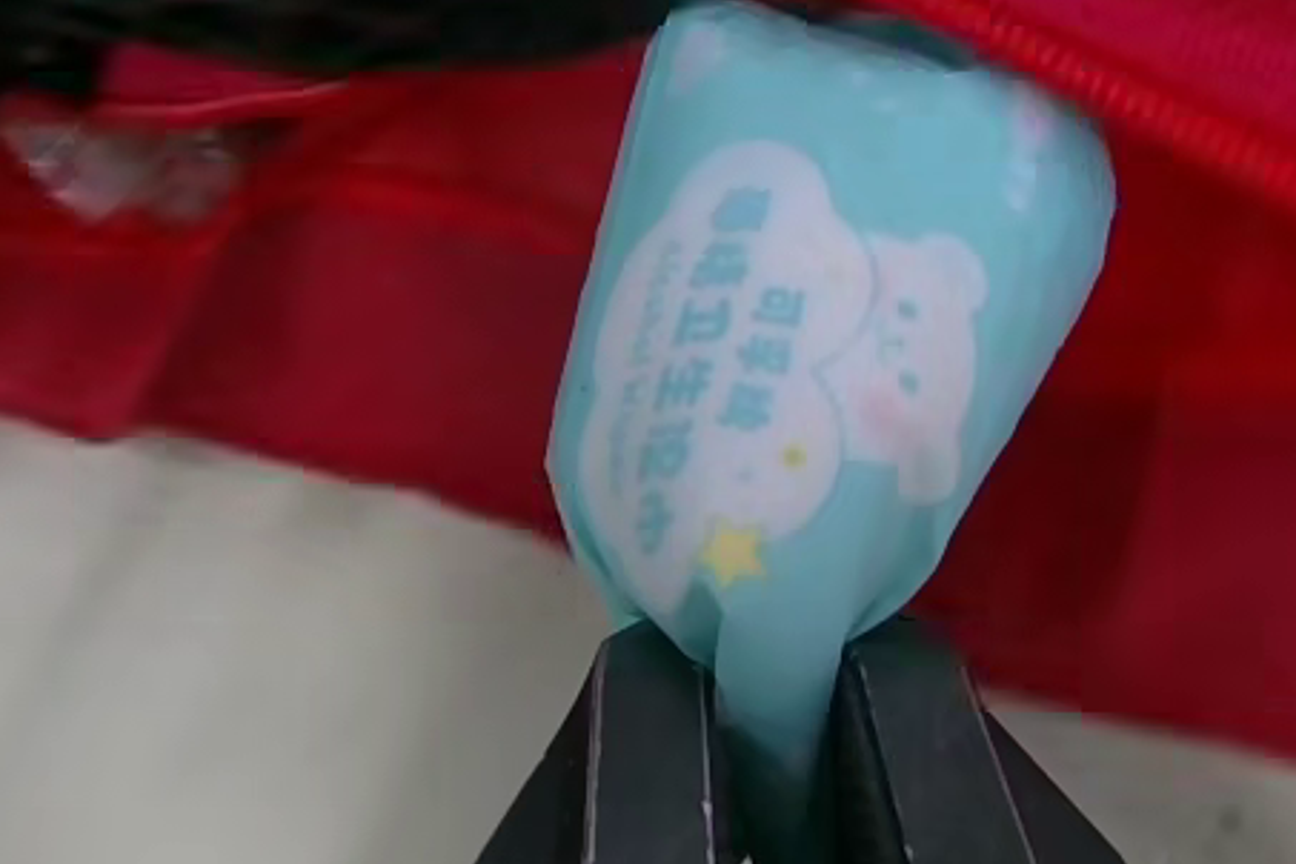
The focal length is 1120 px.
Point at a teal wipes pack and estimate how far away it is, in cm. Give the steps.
Pixel: (856, 230)
Endpoints: (561, 389), (941, 548)
Apparent span = sqrt((941 - 561)^2 + (548 - 389)^2) = 412 px
Real span ≈ 3.0 cm
Depth = focal length * real span / apparent span = 1120 * 3.0 / 412 = 8.2 cm
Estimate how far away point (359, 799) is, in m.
0.14
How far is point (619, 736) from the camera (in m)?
0.07
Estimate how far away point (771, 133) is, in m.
0.08
